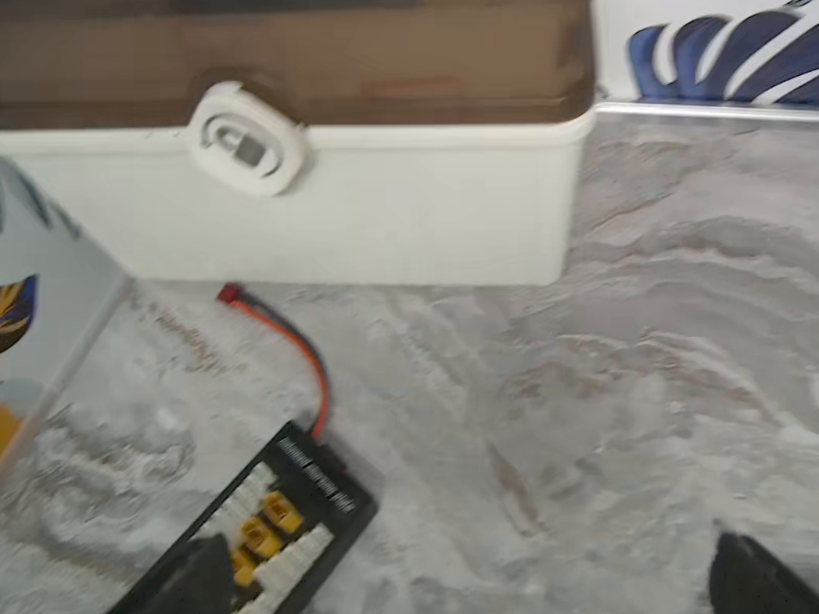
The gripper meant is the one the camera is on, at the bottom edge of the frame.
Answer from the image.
Teleop check — nudging the hand 200 millimeters forward, would it still be short of the black connector board at x=303, y=519? no
What is the lateral distance, with direction, from the gripper tips to the black connector board at x=303, y=519 in millimeters? 85 millimeters to the left
